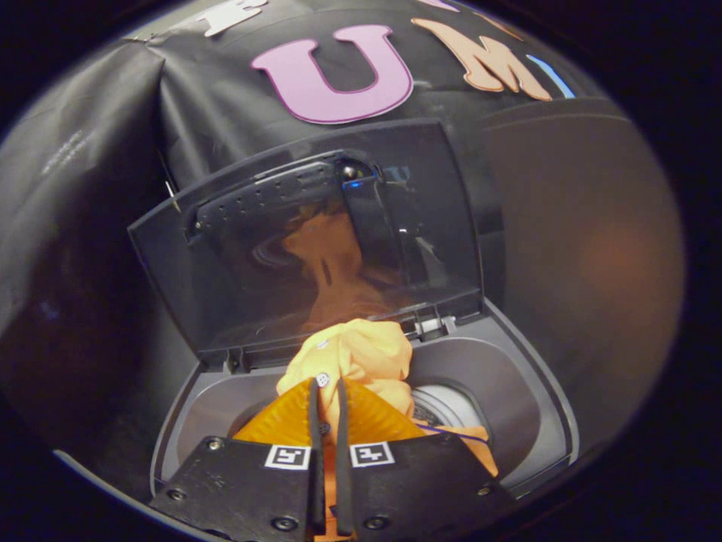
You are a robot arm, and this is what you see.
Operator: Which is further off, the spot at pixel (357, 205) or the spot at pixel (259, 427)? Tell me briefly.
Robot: The spot at pixel (357, 205) is deeper.
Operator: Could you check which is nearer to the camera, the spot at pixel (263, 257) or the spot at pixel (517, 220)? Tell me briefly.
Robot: It's the spot at pixel (263, 257).
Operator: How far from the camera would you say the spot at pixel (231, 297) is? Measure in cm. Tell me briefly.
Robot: Looks like 23.5 centimeters.
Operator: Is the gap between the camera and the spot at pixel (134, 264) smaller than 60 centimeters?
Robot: Yep
